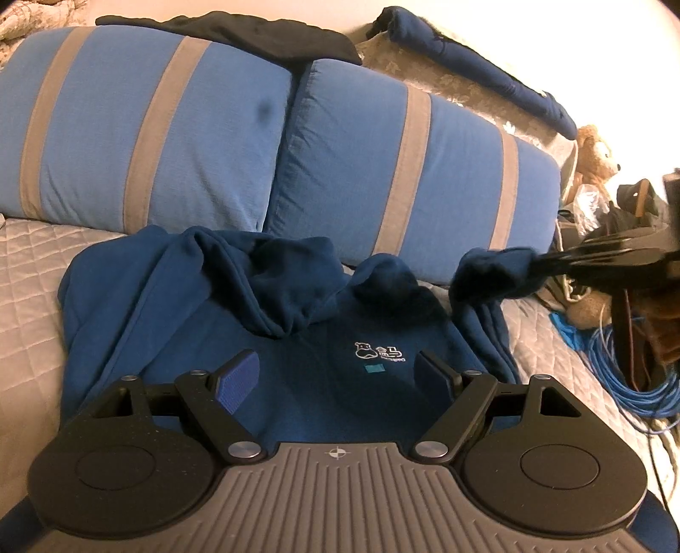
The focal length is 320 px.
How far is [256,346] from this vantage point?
28.6cm

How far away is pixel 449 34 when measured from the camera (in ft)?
1.41

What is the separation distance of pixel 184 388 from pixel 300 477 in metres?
0.05

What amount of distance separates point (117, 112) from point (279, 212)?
0.965 feet

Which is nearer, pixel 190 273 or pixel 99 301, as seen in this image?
pixel 99 301

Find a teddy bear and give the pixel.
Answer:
[595,153]

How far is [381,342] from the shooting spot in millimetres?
365

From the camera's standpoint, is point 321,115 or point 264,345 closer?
point 264,345

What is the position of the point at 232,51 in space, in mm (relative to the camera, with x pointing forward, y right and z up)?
(361, -160, 352)

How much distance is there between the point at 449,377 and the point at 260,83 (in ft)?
1.54

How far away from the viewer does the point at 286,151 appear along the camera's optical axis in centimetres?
43.5

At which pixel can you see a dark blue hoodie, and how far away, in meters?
[238, 340], 0.282 meters

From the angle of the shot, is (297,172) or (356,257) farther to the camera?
(356,257)

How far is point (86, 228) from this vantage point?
36.2 centimetres

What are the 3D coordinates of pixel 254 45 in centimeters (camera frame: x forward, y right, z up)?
(37.7, -13.1, 37.3)

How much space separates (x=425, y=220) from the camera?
19.47 inches

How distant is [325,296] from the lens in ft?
1.02

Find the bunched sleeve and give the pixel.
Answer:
(489, 277)

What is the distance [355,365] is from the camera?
1.043 ft

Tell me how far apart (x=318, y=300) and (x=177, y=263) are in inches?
5.73

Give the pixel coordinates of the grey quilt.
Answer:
[30, 272]
